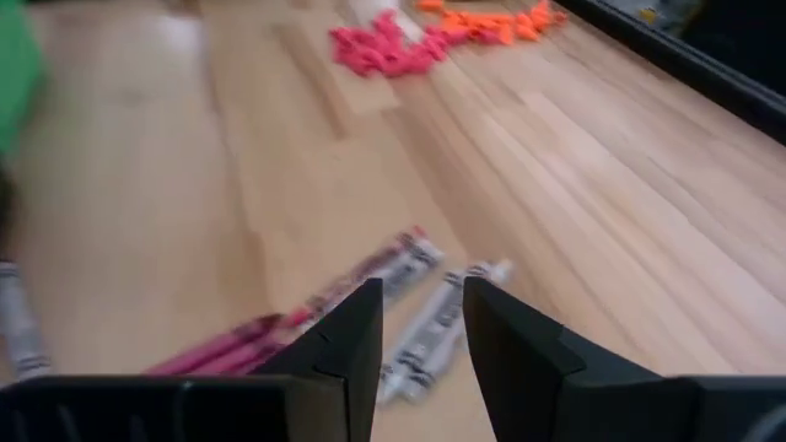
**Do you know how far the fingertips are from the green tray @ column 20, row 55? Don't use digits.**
Thirty-five centimetres

